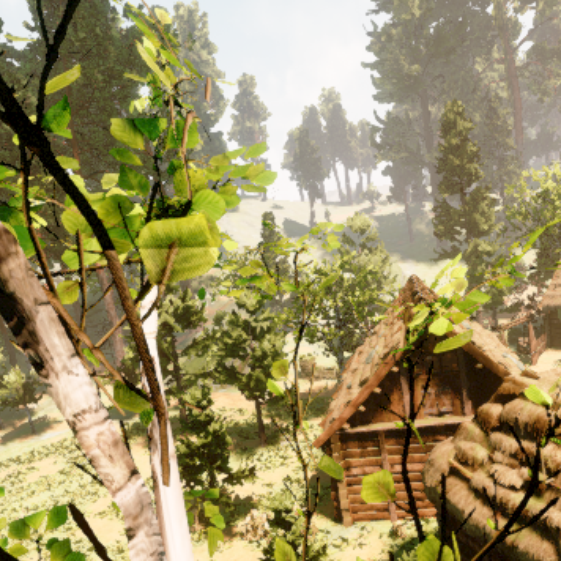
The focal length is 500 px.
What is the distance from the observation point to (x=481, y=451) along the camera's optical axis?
494 inches

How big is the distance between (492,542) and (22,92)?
52.8m

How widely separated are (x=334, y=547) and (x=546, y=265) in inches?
1640

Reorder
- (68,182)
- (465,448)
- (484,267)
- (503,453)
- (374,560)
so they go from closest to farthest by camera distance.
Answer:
(68,182) < (503,453) < (465,448) < (374,560) < (484,267)

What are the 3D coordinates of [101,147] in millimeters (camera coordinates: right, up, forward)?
(-17552, 12758, 51872)

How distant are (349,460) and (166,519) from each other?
1749 centimetres

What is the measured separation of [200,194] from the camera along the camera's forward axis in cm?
452

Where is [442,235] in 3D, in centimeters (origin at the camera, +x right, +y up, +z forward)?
(1794, 466, 5620)

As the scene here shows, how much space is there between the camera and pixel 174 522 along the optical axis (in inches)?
84.0

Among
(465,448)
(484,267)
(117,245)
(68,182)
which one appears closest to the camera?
(68,182)

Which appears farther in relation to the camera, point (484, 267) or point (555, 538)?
point (484, 267)

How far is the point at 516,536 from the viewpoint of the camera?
10.4 m

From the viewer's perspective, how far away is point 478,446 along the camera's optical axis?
12.7 meters

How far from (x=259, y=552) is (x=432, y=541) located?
18.5 metres

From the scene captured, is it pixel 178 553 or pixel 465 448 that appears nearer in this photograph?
pixel 178 553

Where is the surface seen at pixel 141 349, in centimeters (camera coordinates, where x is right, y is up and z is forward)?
(-38, -20, 139)

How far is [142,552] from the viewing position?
1.24 m

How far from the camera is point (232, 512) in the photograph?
70.4ft

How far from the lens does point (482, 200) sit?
180 ft

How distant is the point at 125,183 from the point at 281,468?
23310 mm

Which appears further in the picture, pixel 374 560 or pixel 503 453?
pixel 374 560

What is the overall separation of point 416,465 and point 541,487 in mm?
7753

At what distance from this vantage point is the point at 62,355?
119cm
